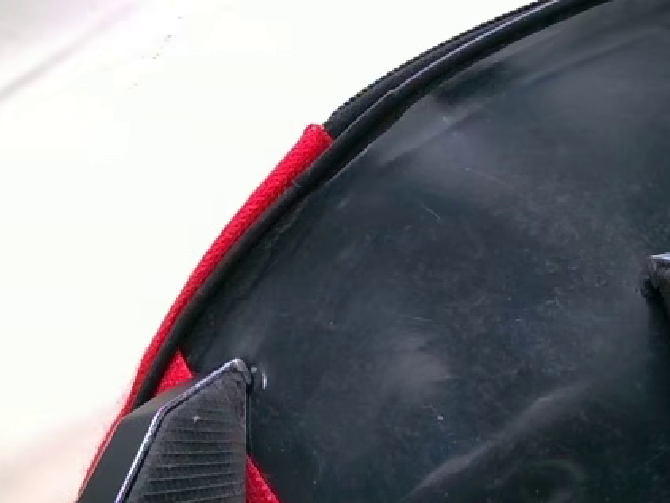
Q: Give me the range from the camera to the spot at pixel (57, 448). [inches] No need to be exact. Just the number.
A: 4
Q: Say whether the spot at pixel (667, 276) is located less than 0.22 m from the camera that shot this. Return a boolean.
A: True
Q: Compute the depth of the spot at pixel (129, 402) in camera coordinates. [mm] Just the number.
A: 117
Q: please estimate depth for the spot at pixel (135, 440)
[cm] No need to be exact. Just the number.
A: 8
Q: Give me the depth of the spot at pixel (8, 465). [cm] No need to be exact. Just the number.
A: 11
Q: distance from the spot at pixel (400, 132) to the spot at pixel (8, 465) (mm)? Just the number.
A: 94
